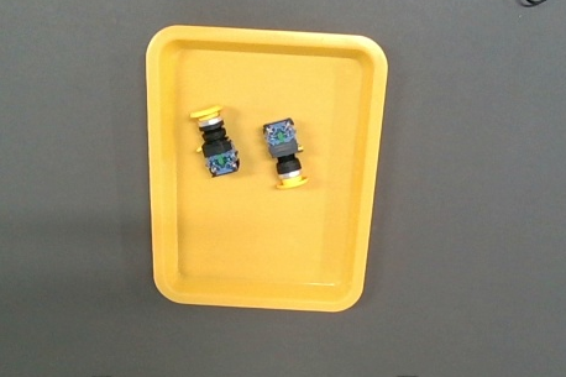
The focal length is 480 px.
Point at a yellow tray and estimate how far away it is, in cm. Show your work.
Location: (240, 241)
Edges: (253, 305), (268, 31)
Size in pixels = sqrt((268 - 253)**2 + (305 - 31)**2) = 274 px
True size ~ 33.0 cm
Distance = focal length * true size / size in pixels = 480 * 33.0 / 274 = 57.8 cm
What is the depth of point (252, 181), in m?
0.594
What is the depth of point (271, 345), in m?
0.666
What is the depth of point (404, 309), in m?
0.644
